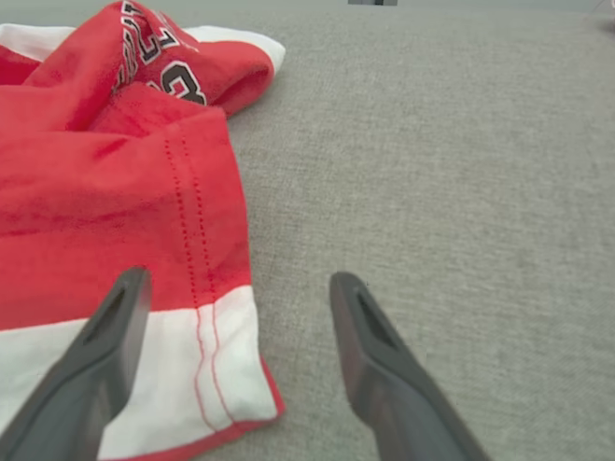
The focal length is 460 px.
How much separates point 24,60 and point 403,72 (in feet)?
0.622

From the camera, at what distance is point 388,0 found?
634mm

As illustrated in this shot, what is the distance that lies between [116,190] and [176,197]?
0.016 meters

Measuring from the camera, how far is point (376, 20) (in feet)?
1.076

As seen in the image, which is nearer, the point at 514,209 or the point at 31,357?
the point at 31,357

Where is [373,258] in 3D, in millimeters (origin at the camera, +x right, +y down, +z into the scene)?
(21, 9, 154)

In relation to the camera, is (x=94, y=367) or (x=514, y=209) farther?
(x=514, y=209)

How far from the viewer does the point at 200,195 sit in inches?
4.85

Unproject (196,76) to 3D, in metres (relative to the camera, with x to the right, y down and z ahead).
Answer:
(-0.045, -0.062, 0.183)

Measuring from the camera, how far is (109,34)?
0.535 ft

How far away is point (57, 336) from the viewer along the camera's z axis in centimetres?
10.8

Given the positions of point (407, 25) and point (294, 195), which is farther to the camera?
point (407, 25)

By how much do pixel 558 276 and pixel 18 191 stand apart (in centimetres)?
16.0

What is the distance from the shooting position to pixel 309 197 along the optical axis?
0.176 metres

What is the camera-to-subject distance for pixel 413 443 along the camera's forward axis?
69 millimetres

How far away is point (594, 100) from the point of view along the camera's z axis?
0.752ft

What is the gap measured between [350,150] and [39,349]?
0.140m

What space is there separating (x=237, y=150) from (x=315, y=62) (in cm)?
9.4

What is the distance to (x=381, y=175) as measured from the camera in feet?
0.606

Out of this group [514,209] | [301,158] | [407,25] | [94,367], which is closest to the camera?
[94,367]

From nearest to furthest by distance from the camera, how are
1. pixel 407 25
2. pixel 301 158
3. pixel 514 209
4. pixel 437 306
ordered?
pixel 437 306 → pixel 514 209 → pixel 301 158 → pixel 407 25

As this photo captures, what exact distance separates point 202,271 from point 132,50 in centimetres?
9.8

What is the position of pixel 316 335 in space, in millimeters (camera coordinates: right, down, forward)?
(3, 31, 134)
